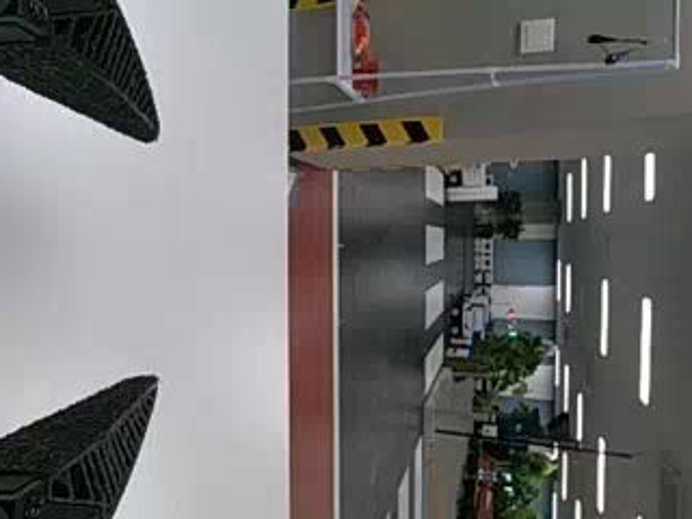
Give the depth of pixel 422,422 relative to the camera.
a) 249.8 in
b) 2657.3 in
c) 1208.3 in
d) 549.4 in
a) 249.8 in

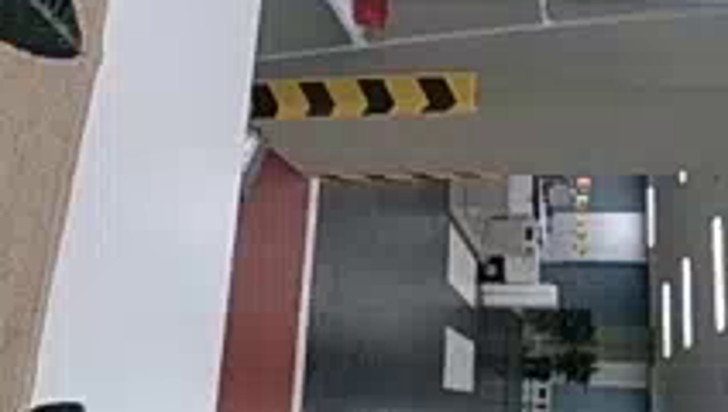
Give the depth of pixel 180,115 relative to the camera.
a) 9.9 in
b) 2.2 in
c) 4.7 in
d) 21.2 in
d) 21.2 in

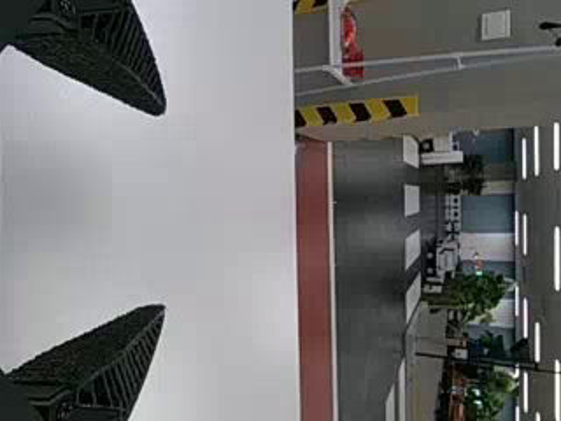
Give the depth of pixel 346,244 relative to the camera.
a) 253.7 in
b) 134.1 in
b) 134.1 in

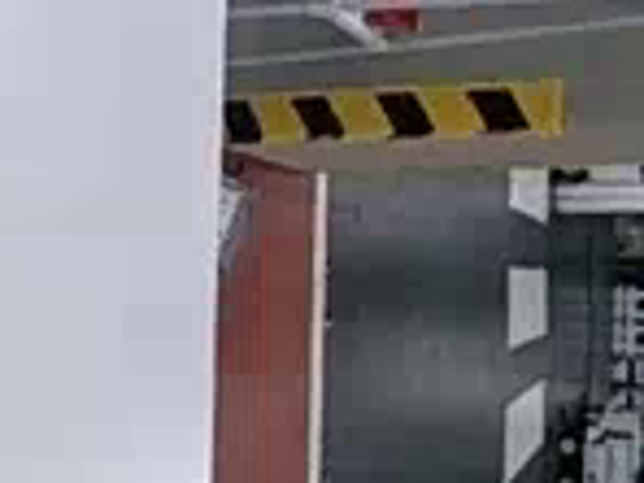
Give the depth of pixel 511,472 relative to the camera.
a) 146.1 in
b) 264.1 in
b) 264.1 in

